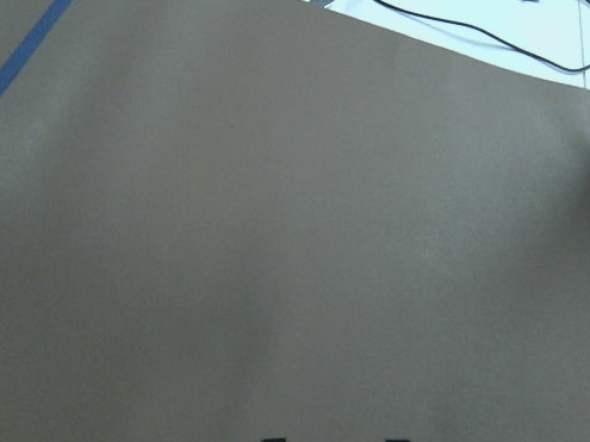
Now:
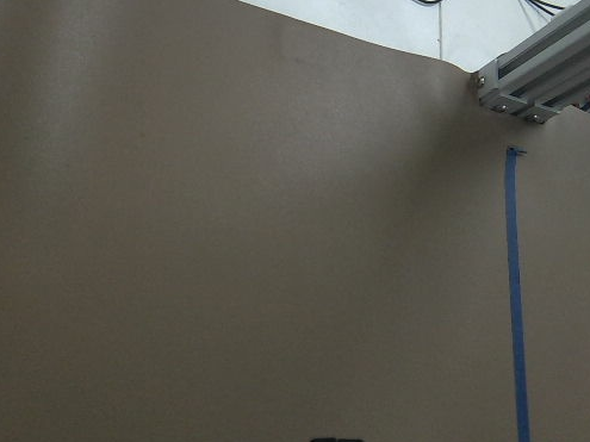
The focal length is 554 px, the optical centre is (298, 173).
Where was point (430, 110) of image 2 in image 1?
[578, 141]
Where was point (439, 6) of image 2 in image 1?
[583, 75]
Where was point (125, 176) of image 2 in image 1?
[208, 163]
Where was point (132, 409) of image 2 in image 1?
[169, 429]
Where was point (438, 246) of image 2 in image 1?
out of view
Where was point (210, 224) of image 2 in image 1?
[297, 226]
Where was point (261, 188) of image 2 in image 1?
[362, 197]
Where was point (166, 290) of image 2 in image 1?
[234, 290]
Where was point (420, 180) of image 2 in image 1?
[567, 216]
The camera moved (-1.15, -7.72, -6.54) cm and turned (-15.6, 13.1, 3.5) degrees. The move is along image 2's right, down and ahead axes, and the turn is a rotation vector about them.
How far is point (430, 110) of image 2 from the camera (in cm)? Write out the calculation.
Match in image 1: (578, 141)
Lens distortion: small
Without the rotation = (578, 141) rotated by (15.6, -13.1, -3.5) degrees = (437, -21)
Disparity in y = -21 - 110 = -131 px
Pixels from centre = -21 - 173 = -194 px
Depth = (focal length × move down - pixels from centre × move ahead) / disparity = (554 × (-7.72) - (-194) × (-6.54)) / (-131) = (-4276.88 - 1268.76) / (-131) = -5545.64 / (-131) = 42.3 cm
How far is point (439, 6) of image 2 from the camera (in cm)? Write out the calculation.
Match in image 1: (583, 75)
Lens distortion: small
Without the rotation = (583, 75) rotated by (15.6, -13.1, -3.5) degrees = (444, -91)
Disparity in y = -91 - 6 = -97 px
Pixels from centre = -91 - 173 = -264 px
Depth = (focal length × move down - pixels from centre × move ahead) / disparity = (554 × (-7.72) - (-264) × (-6.54)) / (-97) = (-4276.88 - 1726.56) / (-97) = -6003.44 / (-97) = 61.9 cm
